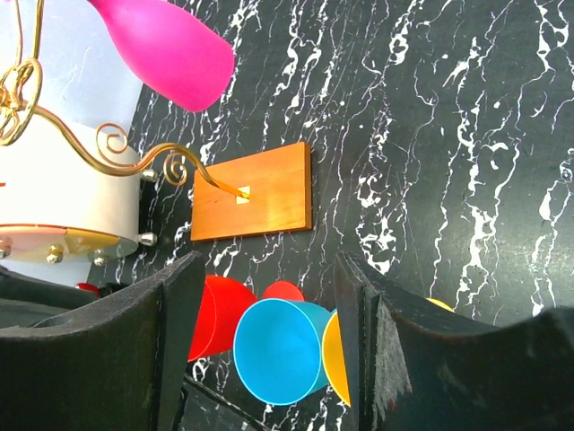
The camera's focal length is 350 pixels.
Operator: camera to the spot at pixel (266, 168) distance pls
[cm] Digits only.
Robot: 50.9
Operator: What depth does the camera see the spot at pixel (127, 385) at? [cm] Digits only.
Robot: 7.2
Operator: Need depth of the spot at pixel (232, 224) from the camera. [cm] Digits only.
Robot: 52.4
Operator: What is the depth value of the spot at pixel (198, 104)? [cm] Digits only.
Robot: 35.2
